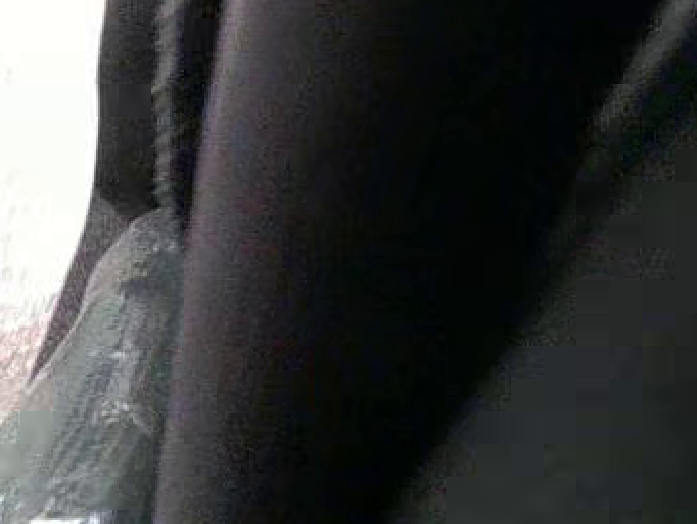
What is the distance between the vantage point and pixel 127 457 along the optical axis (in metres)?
0.064

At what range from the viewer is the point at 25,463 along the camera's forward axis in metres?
0.062

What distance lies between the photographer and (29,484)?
0.060 metres

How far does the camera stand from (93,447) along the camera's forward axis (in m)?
0.063
